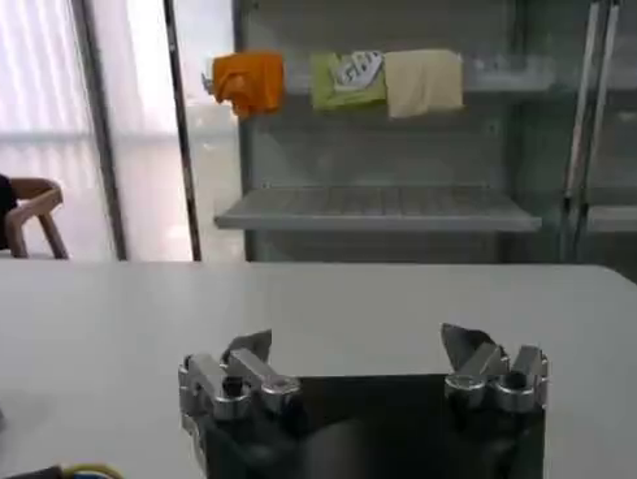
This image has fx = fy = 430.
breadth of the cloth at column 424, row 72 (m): 0.18
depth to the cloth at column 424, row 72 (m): 1.06
